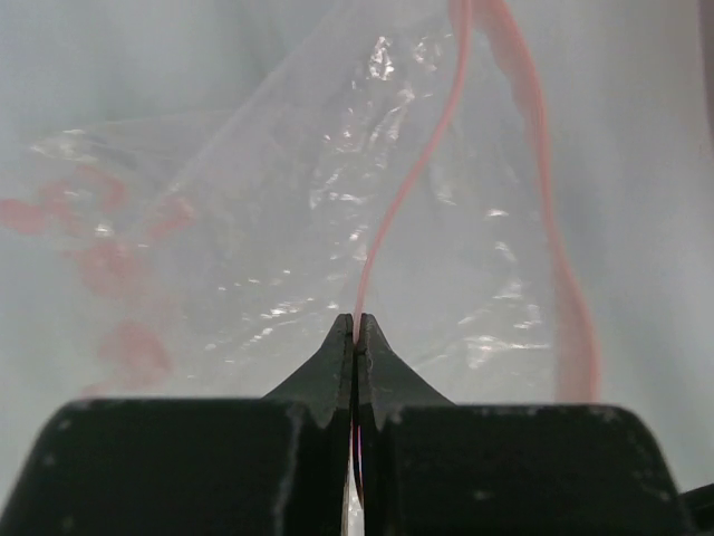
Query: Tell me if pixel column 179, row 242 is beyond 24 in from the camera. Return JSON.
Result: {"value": false}
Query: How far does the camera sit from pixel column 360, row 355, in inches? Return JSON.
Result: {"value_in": 4}
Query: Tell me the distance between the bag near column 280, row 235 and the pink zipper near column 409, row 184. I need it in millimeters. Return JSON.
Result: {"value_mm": 94}
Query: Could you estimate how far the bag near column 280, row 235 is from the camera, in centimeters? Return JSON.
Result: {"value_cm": 30}
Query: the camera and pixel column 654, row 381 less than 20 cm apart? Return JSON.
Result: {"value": false}
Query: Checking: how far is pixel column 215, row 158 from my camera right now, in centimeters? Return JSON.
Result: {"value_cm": 28}
